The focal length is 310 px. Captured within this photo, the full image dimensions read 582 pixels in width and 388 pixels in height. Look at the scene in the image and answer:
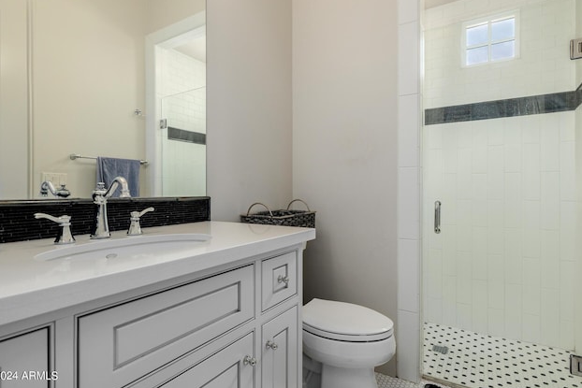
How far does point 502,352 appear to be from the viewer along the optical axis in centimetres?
194

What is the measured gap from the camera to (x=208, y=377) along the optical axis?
0.73m

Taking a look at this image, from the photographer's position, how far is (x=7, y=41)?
0.85 meters

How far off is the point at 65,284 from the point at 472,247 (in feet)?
7.99

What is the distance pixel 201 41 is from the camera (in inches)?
56.1

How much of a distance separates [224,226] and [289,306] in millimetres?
405

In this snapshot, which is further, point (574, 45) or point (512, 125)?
point (512, 125)

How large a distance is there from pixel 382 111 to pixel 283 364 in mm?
1349

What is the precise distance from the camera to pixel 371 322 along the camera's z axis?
4.44 ft

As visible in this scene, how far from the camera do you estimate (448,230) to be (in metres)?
2.29

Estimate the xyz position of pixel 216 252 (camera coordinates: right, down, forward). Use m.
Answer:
(-0.17, 0.14, 0.71)

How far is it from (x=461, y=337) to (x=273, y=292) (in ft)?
5.96

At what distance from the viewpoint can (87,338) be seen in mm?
519

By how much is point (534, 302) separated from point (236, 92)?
2.31 metres

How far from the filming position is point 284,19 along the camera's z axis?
2.00 m

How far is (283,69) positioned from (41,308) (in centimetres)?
183

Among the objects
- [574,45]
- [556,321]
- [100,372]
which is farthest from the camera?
[556,321]

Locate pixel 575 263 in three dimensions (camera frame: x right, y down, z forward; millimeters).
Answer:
(1593, 387, 1733)

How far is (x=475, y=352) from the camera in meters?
1.94

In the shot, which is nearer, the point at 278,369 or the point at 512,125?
the point at 278,369

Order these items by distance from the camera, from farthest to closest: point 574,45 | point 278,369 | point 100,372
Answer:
point 574,45 → point 278,369 → point 100,372

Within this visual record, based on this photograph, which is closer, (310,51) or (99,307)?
(99,307)

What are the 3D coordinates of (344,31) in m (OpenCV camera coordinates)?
(0.32, -0.97, 1.86)
